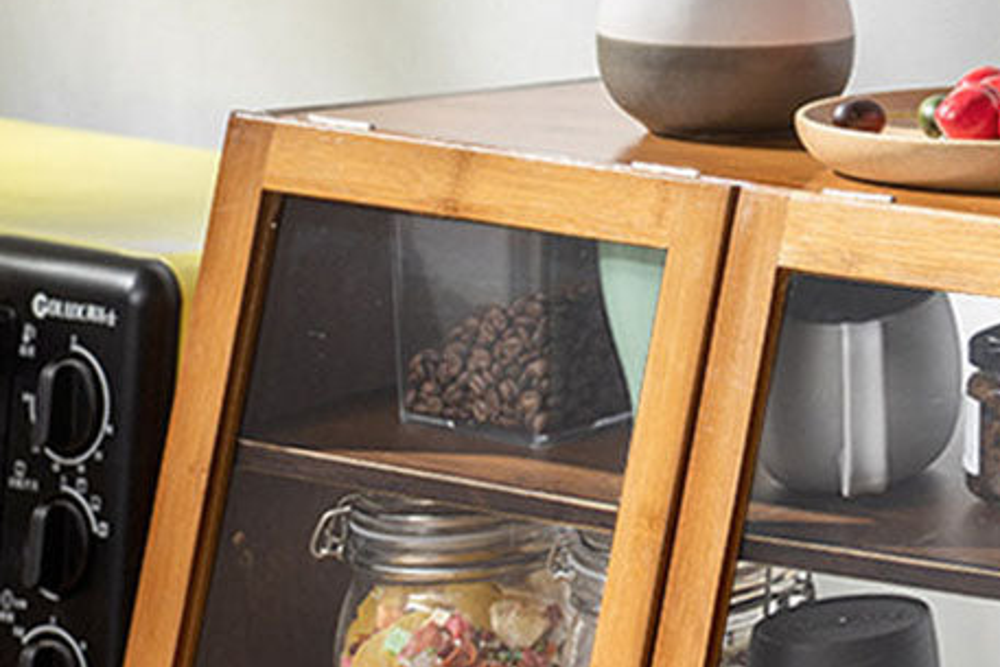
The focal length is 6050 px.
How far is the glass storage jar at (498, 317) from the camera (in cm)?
260.2
